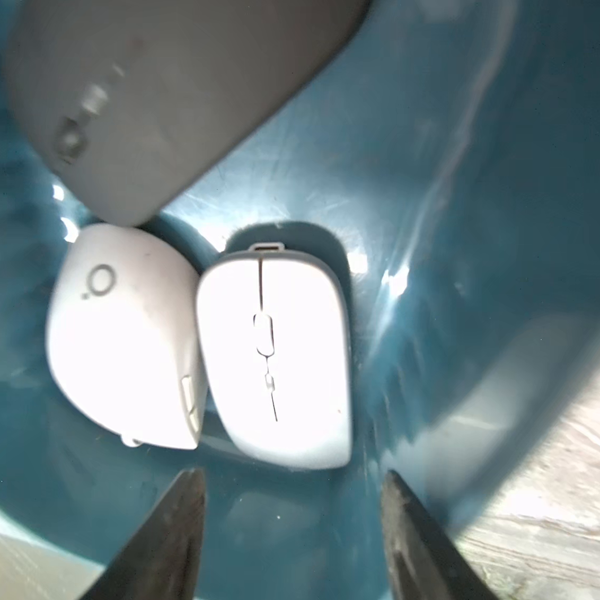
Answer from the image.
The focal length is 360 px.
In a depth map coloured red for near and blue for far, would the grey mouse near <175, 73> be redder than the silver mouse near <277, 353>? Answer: Yes.
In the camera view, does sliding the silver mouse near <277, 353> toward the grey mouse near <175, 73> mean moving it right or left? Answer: Left.
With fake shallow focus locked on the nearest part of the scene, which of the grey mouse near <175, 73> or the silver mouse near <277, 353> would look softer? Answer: The silver mouse.
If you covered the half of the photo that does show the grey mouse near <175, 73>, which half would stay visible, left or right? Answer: Right.
